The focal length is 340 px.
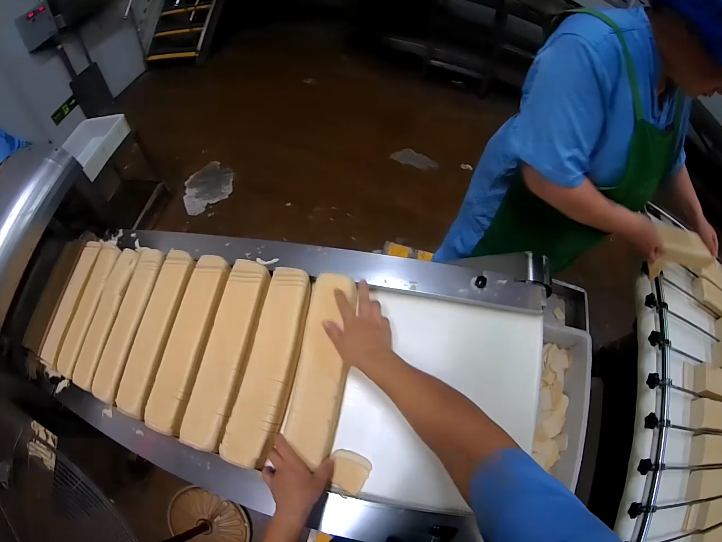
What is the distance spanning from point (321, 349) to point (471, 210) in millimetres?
568

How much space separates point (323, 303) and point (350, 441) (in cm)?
25.4

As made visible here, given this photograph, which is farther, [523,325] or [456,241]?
[456,241]

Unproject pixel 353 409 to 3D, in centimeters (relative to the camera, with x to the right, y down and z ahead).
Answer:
(-1.2, 25.4, 59.0)

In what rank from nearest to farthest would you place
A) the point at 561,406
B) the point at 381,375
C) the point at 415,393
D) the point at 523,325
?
the point at 415,393
the point at 381,375
the point at 523,325
the point at 561,406

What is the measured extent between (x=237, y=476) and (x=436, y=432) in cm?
38.3

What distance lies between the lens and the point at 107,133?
133.5 centimetres

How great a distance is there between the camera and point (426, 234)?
1.90 metres

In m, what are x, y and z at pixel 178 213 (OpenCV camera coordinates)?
(-1.166, -0.389, 1.954)

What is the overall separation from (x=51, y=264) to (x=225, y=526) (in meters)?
1.29

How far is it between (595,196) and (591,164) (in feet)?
0.22

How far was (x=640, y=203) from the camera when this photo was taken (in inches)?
20.32

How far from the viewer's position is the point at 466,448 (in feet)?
1.08

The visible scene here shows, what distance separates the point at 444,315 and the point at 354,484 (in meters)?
0.36

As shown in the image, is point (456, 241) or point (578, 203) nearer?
point (578, 203)

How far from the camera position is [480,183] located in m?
0.81

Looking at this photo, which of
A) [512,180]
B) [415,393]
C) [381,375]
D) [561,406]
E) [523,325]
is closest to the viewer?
[415,393]

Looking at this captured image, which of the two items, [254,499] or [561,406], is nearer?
[254,499]

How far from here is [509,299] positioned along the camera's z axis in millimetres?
651

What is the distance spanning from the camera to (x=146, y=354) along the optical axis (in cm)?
59.0

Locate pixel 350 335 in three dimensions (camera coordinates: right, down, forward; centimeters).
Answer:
(-1.7, 10.6, 55.3)

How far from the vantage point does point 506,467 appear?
27.9 cm

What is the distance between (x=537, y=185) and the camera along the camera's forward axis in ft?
1.70
